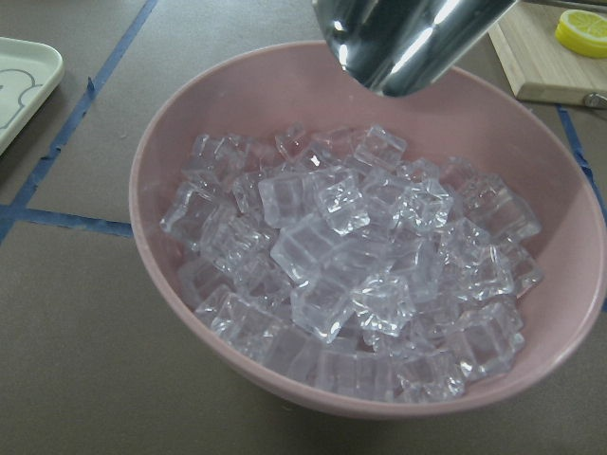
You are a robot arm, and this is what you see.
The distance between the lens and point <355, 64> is 192 millimetres.
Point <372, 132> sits 257 millimetres from the camera.
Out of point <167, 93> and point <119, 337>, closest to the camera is point <119, 337>.
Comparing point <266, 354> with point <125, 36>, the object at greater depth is point <125, 36>.
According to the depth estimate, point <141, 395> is 219 millimetres from the camera.
